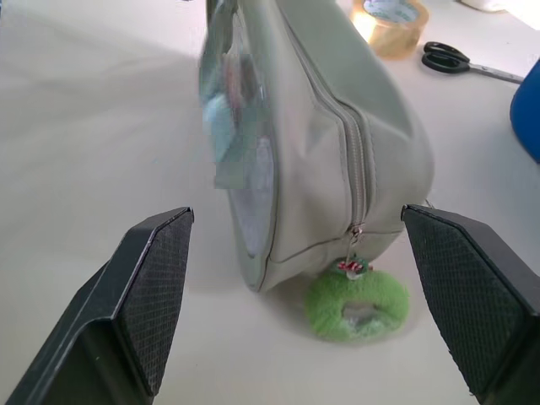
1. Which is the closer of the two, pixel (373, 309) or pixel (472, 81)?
pixel (373, 309)
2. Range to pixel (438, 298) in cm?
8.3
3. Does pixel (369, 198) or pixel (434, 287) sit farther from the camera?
pixel (369, 198)
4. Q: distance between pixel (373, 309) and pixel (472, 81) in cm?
38.4
